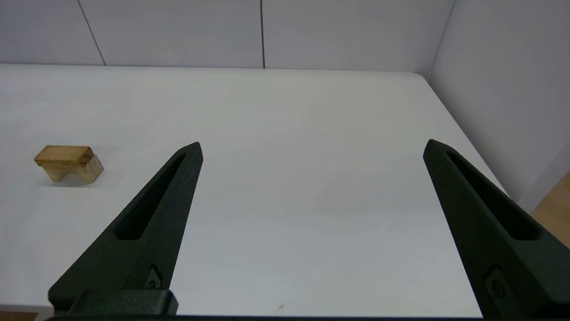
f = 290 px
Depth reading at the arched block at (78, 171)?
[A] 1073mm
[B] 391mm
[C] 236mm
[D] 648mm
[B] 391mm
Quick one: depth of the table at (289, 112)?
[A] 539mm
[B] 253mm
[A] 539mm
Need the closer of the flat rectangular bar at (62, 154) and the spot at pixel (448, 301) to the camera.
[A] the spot at pixel (448, 301)
[B] the flat rectangular bar at (62, 154)
[A] the spot at pixel (448, 301)
